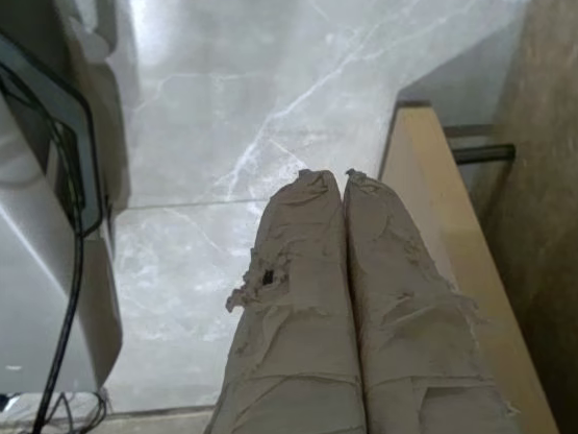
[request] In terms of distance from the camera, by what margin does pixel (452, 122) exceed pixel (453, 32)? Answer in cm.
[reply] ~12.6 cm
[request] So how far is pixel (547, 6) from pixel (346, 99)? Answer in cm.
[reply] ~25.4 cm
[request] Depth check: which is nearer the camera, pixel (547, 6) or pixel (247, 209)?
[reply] pixel (547, 6)
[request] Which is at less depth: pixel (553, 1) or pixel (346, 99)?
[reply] pixel (553, 1)
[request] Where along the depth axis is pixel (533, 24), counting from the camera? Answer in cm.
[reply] ~74.8 cm
